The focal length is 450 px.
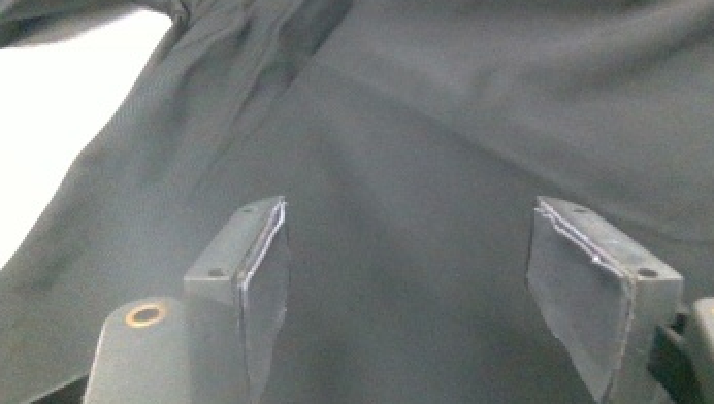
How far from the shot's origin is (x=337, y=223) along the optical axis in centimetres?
14.0

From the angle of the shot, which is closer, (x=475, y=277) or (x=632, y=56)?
(x=475, y=277)

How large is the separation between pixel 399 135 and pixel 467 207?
3.6 cm

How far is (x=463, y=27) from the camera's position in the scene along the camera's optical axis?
0.593ft

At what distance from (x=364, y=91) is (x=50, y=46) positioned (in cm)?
14.0

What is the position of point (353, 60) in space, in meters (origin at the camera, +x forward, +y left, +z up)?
(0.176, 0.001, 0.056)

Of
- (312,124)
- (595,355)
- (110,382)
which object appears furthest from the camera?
(312,124)

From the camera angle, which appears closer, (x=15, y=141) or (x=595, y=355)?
(x=595, y=355)

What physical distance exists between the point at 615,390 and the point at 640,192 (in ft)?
0.287

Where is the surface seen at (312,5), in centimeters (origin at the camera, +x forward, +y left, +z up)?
(18.1, 1.8, 8.0)

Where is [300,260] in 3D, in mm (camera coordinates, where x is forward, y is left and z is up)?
(135, 17, -18)

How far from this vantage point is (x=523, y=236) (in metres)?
0.133

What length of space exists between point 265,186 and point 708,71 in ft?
0.539

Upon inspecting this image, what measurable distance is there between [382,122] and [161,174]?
78 mm

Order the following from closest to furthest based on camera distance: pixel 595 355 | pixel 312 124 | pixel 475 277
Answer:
pixel 595 355 → pixel 475 277 → pixel 312 124

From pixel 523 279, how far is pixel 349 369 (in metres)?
0.054

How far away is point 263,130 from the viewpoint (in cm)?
16.1

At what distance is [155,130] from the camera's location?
0.541ft

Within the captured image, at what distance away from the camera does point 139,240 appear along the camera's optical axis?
14.3cm

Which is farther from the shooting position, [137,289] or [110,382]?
[137,289]

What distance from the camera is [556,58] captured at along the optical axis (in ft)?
0.552

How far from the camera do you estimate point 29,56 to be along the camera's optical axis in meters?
0.192

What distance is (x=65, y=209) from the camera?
0.493 feet
